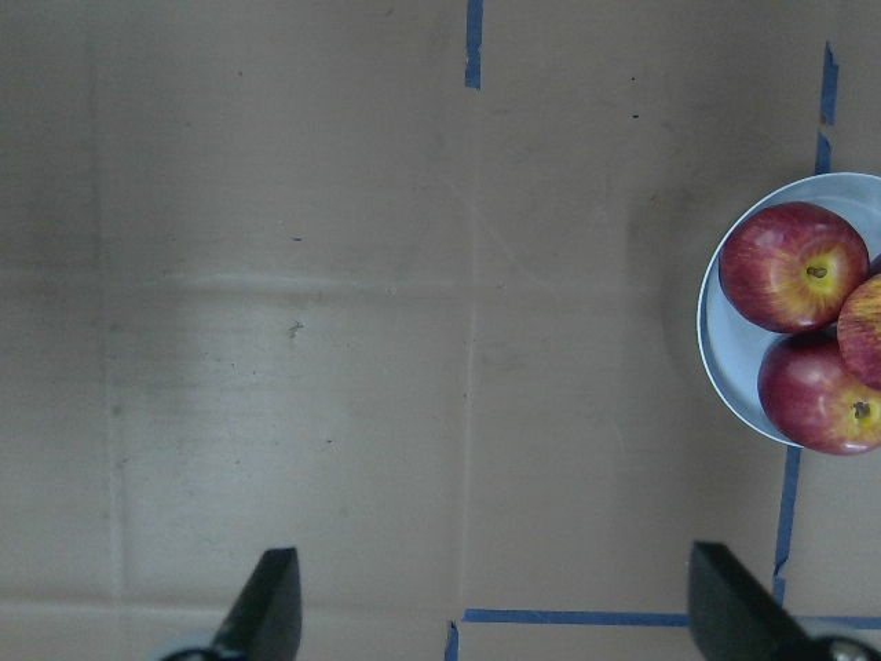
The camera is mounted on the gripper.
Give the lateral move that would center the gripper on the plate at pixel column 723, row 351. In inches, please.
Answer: It's 6.9 in to the right.
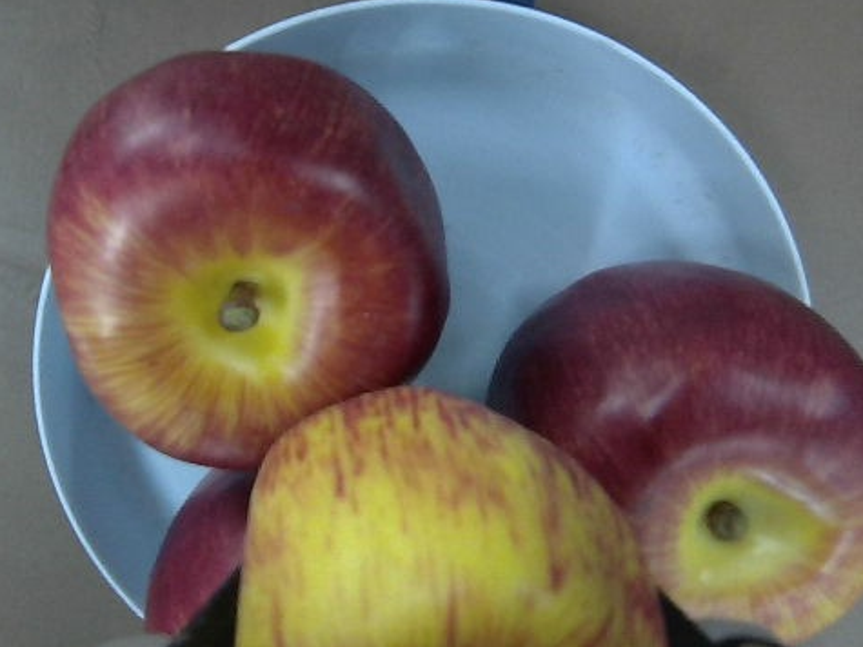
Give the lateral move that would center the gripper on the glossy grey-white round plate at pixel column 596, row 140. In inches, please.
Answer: It's 1.6 in to the right.
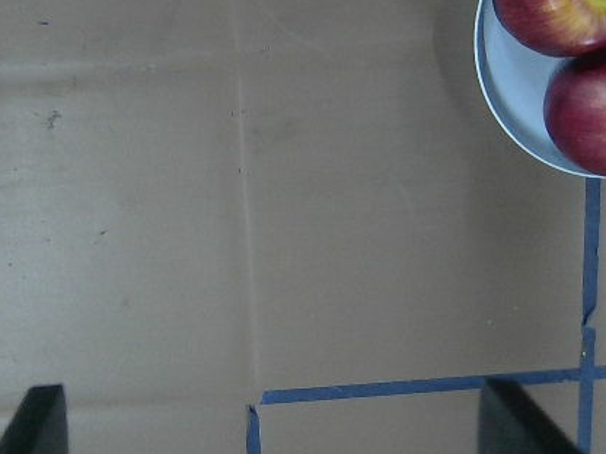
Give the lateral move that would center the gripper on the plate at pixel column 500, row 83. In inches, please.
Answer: It's 6.4 in to the right.
